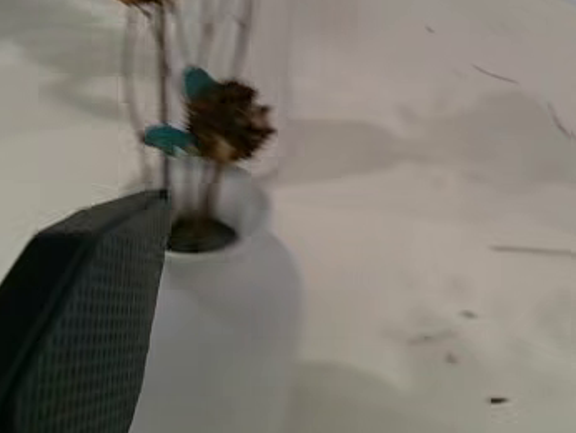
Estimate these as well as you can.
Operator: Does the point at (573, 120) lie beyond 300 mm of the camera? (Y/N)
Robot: Y
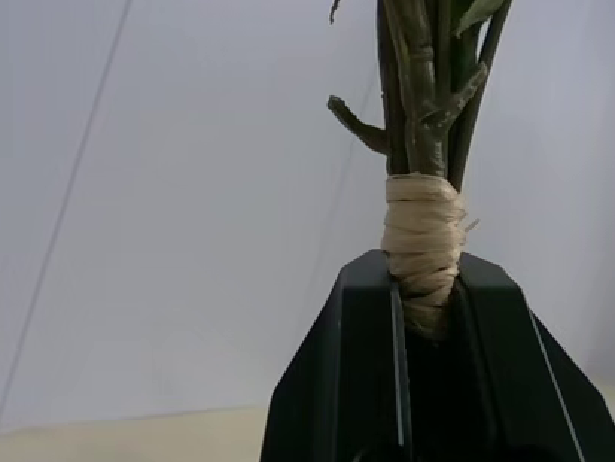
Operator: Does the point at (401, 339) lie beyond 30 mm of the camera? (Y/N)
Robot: Y
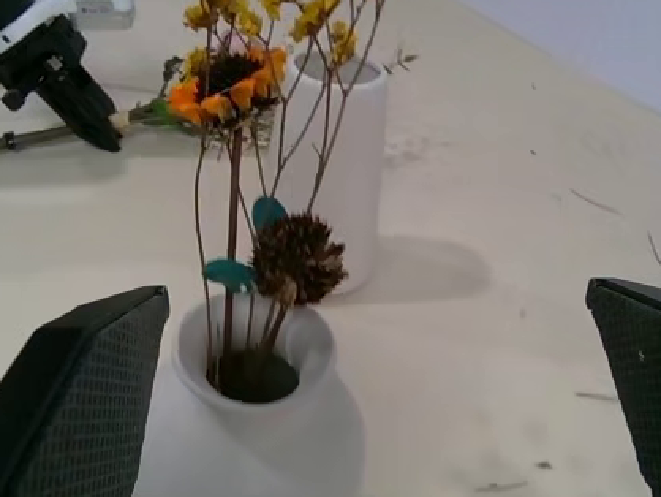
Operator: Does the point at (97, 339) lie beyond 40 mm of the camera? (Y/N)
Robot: Y
